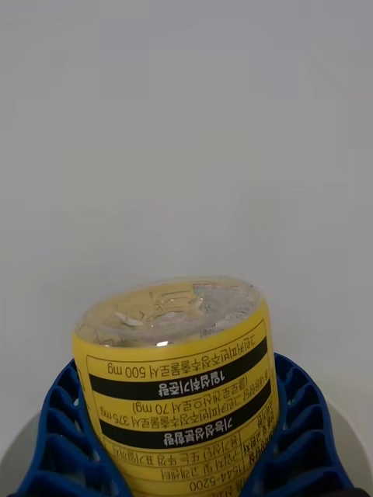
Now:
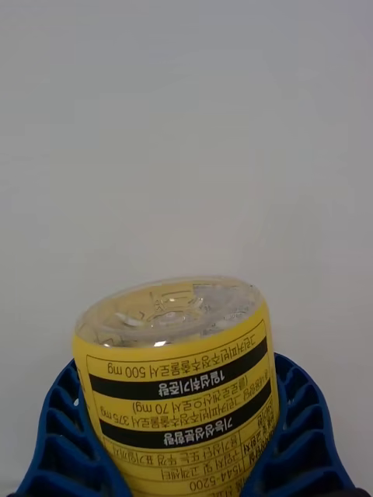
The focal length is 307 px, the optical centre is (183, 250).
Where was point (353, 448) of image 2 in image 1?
[314, 330]
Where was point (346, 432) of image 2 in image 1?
[310, 321]
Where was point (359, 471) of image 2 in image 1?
[317, 343]
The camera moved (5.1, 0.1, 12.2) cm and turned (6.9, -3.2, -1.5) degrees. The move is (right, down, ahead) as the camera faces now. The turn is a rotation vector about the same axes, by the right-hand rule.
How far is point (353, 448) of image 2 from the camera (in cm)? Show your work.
Match in image 1: (314, 330)
Lens distortion: too large to triangulate
Depth ≈ 21.2 cm
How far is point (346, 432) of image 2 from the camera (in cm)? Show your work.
Match in image 1: (310, 321)
Lens distortion: too large to triangulate
Depth ≈ 21.1 cm
